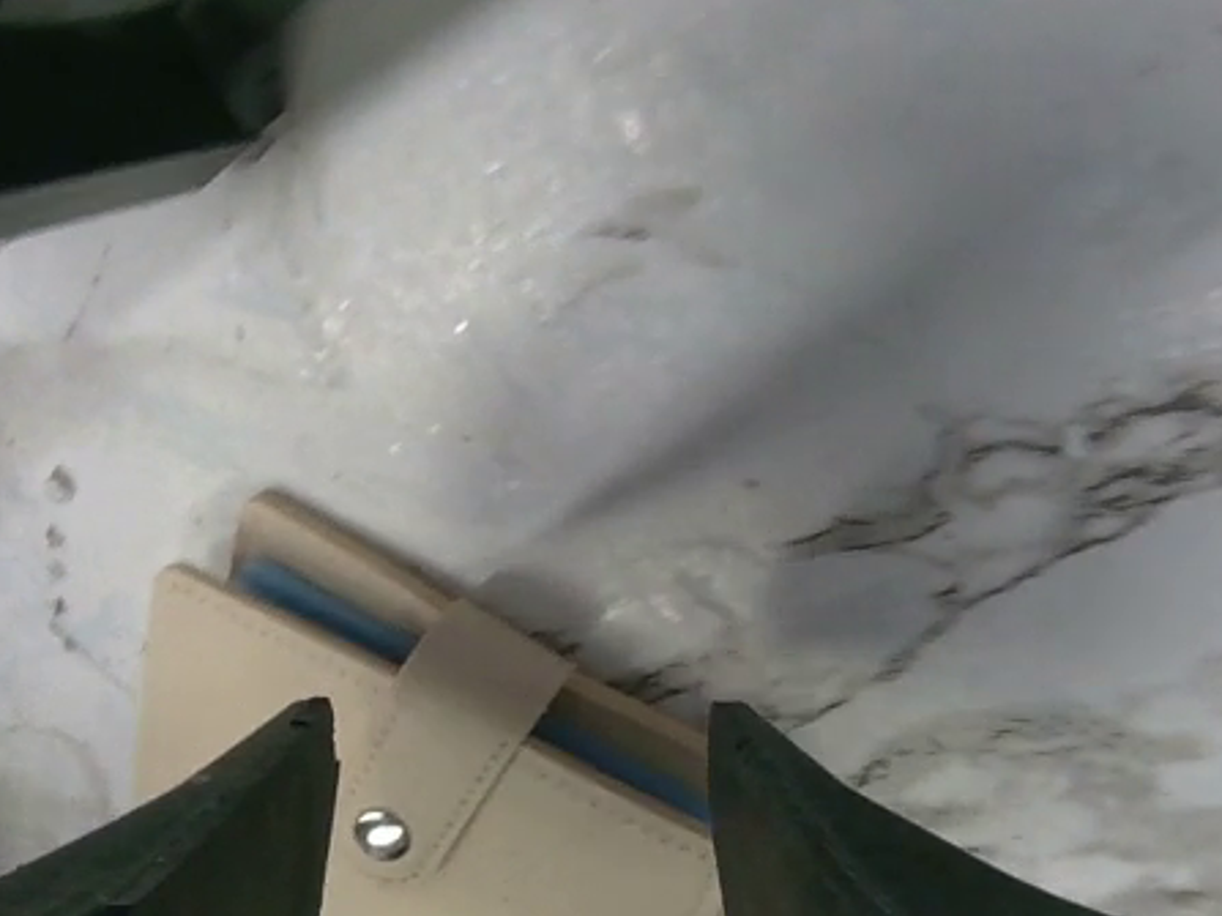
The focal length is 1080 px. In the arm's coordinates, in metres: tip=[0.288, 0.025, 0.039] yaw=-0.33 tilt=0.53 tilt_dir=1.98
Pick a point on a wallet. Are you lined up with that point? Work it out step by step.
Wallet: pixel (507, 862)
Going straight down, the gripper lands at: (574, 650)
Error right in the picture: about -0.006 m
Error up in the picture: about -0.034 m
Picture right, in the arm's axes = (cos(yaw), sin(yaw)) = (cos(-0.33), sin(-0.33)) = (0.946, -0.324)
Picture up, in the arm's axes = (-sin(yaw), cos(yaw)) = (0.324, 0.946)
Move = error right * picture right + error up * picture up = -0.006 * (0.946, -0.324) + (-0.034) * (0.324, 0.946) = (-0.017, -0.030) m
Target = tip + move = (0.288, 0.025) + (-0.017, -0.030) = (0.271, -0.005) m
Length of the move = sqrt((-0.017)^2 + (-0.030)^2) = 0.034 m
Lined up (within 0.02 m)? 0.034 >= 0.02, so no
